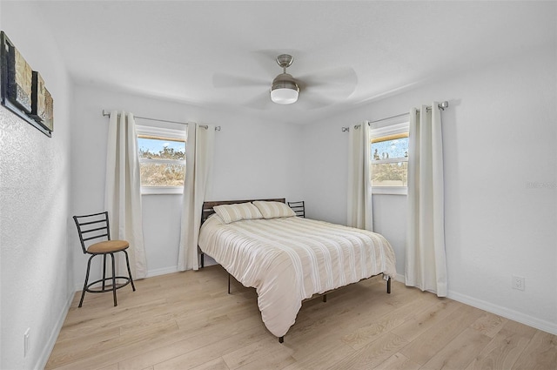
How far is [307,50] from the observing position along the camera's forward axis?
2150mm

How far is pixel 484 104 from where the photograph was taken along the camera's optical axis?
2494mm

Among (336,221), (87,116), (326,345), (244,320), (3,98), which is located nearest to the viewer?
(3,98)

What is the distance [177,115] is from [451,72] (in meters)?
3.46

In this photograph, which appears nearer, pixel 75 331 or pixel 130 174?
pixel 75 331

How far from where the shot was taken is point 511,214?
2.32 metres

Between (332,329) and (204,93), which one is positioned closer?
(332,329)

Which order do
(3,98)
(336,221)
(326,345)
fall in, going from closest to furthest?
1. (3,98)
2. (326,345)
3. (336,221)

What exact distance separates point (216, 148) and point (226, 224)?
1.26m

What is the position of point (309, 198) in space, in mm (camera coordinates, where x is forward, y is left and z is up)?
(4754, -596, -268)

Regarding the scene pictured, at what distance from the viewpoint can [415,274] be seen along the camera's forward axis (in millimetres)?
2979

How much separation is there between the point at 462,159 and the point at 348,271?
172 centimetres

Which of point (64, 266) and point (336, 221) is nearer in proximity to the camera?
point (64, 266)

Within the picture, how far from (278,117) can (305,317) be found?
124 inches

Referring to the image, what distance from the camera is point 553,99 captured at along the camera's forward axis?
211cm

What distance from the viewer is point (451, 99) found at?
8.93ft

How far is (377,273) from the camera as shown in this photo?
2.61 meters

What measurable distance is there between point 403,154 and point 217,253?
271 centimetres

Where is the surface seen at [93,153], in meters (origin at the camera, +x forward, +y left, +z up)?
(3.06, 2.30, 0.39)

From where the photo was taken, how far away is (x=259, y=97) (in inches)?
130

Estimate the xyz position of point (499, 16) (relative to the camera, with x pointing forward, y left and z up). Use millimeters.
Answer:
(1757, -1572, 1203)

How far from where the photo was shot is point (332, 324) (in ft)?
7.30

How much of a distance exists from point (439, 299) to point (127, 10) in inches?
152
